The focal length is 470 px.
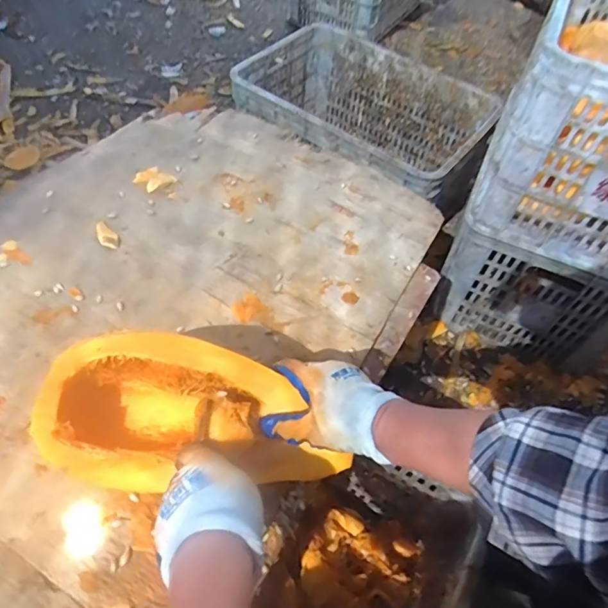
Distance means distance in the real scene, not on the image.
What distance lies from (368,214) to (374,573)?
1.745 ft

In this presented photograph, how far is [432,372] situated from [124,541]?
66.6 centimetres

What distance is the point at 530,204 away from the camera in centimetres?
72.5

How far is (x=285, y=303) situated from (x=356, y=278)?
0.379 ft

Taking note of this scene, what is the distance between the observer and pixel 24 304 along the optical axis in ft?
2.031

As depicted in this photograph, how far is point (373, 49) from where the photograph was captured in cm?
118.1

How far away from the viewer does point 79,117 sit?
1.393 metres

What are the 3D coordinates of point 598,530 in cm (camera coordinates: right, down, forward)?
(18.1, 13.9, 28.9)

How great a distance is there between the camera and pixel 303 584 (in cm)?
62.2

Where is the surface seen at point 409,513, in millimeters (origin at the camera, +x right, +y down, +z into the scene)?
(167, 332, 747)

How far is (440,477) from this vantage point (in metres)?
0.388

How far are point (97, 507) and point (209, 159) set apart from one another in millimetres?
580

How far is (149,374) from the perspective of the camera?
46.5cm

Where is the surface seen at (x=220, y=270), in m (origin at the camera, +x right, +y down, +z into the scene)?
(-0.118, -0.047, 0.669)

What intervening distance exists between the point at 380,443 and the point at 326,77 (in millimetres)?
1177

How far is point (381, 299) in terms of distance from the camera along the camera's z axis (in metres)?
0.676

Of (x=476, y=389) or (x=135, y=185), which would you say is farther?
(x=476, y=389)

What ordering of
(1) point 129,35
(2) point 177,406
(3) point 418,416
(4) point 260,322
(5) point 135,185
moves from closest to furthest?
(3) point 418,416 → (2) point 177,406 → (4) point 260,322 → (5) point 135,185 → (1) point 129,35

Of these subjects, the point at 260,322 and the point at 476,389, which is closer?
the point at 260,322

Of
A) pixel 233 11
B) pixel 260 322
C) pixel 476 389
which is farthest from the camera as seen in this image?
pixel 233 11

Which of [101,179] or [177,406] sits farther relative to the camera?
[101,179]

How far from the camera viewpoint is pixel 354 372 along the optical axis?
479 millimetres

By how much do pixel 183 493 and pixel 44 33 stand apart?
1903mm
